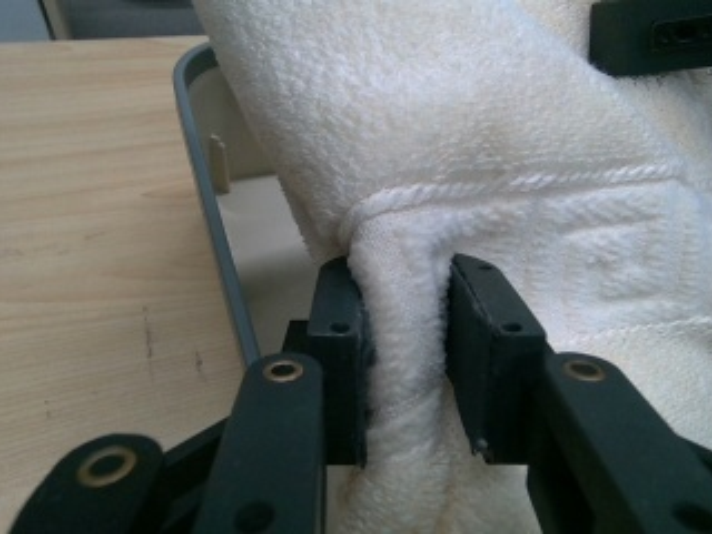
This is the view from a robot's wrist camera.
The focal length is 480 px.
Operator: Find the depth of point <359, 256>.
Robot: 9.4 cm.
Operator: How far is point <512, 390> located from point <359, 256>?
Robot: 3.7 cm.
Operator: what depth is point <81, 428> at
Robot: 20.2 cm.
